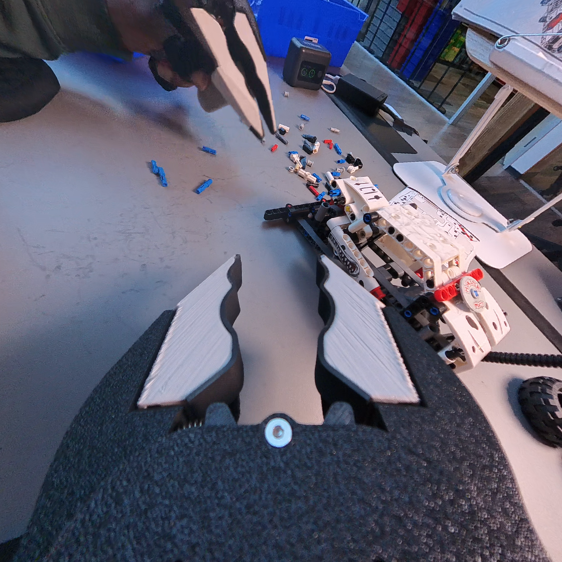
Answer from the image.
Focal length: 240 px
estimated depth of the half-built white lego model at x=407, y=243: 16 cm
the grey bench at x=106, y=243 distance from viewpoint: 18 cm
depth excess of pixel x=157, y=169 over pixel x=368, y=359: 16 cm
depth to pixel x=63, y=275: 16 cm
